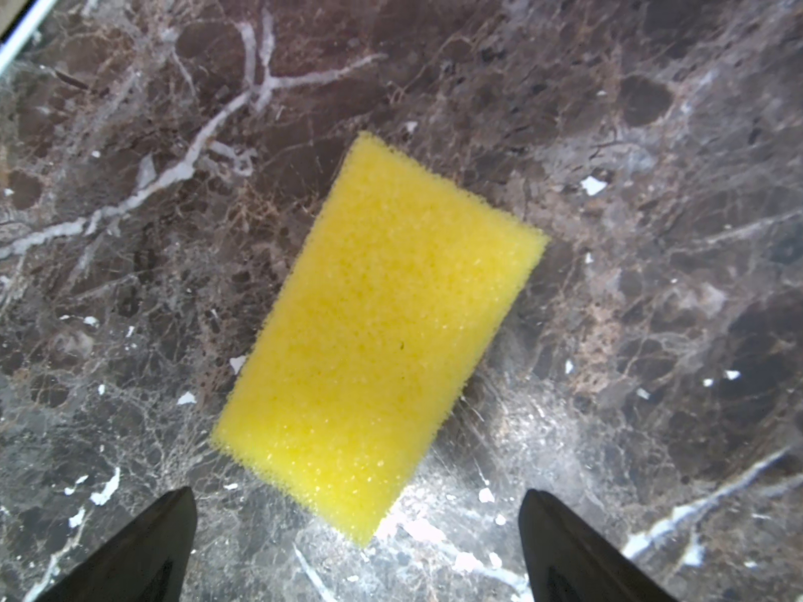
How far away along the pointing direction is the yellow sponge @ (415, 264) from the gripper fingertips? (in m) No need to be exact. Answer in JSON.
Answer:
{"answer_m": 0.04}
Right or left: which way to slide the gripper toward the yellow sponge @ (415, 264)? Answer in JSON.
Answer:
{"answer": "right"}
